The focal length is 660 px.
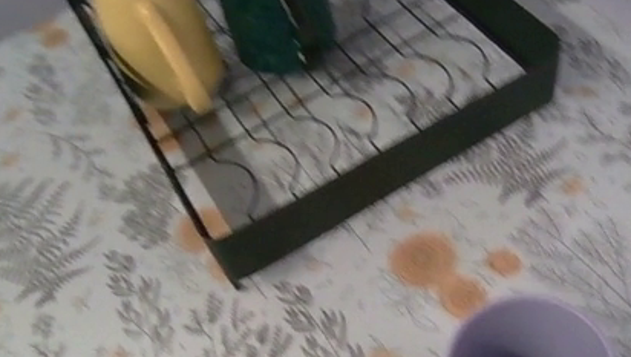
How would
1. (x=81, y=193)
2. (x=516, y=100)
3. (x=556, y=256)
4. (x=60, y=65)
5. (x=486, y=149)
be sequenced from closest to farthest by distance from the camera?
(x=556, y=256) < (x=516, y=100) < (x=486, y=149) < (x=81, y=193) < (x=60, y=65)

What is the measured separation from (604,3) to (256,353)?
0.41 m

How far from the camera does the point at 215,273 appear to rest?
1.590 ft

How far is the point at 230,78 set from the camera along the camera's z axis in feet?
1.97

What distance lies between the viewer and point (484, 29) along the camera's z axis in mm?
550

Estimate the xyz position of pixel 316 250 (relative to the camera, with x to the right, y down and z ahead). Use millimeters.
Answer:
(1, 53, 479)

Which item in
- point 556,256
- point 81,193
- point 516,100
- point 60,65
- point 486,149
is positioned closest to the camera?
point 556,256

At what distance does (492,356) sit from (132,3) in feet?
1.15

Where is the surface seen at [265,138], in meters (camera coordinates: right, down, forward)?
(-0.040, -0.031, 0.556)

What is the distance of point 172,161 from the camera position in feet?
1.83

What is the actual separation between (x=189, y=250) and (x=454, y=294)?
0.20 meters

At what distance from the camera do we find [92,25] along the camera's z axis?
0.60 metres

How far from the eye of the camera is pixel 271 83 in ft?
1.93

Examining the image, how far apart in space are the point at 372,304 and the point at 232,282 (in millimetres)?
99

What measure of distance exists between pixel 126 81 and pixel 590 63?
38.3 centimetres

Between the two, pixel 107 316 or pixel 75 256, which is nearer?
pixel 107 316

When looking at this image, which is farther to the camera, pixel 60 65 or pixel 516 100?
pixel 60 65

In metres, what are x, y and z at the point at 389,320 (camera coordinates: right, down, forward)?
(0.050, 0.096, 0.431)

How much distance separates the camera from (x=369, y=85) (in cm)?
57.0

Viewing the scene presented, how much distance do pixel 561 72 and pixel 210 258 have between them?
319mm

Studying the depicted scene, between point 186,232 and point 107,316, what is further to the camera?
point 186,232

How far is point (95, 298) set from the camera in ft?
1.62

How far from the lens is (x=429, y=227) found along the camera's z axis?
18.53 inches
